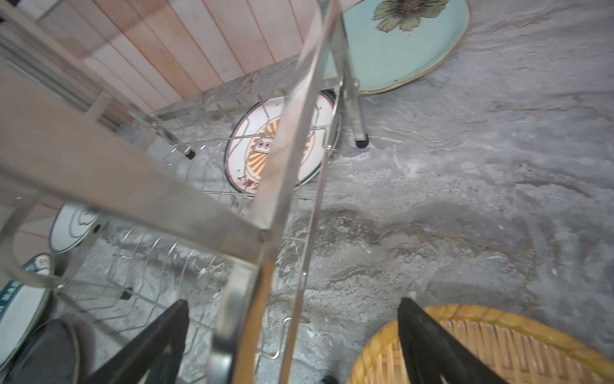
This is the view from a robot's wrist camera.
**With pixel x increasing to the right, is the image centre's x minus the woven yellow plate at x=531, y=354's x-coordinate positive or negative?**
Negative

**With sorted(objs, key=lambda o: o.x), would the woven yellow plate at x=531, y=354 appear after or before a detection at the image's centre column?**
After

